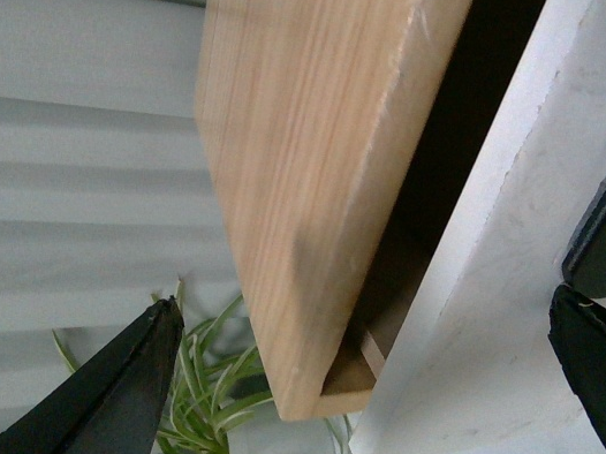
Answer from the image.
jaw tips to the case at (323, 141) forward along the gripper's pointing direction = 3.6 cm
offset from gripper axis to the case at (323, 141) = 0.5 cm to the left and 2.0 cm up
